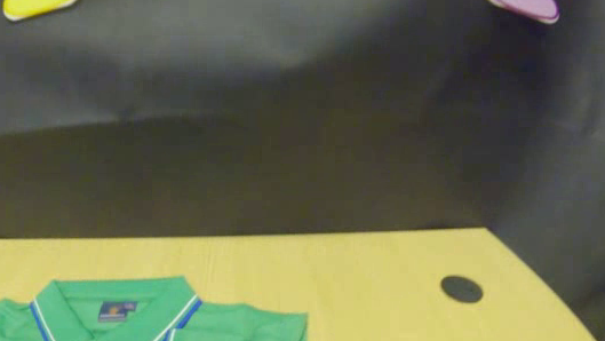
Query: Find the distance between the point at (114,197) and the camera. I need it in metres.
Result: about 0.402 m
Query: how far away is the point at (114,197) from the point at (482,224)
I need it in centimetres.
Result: about 52.9 cm
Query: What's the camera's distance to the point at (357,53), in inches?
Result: about 14.8 in
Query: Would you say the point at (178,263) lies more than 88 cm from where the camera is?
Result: no
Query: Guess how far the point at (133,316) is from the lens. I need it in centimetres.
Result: about 28.4 cm
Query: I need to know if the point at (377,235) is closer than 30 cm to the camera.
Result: no
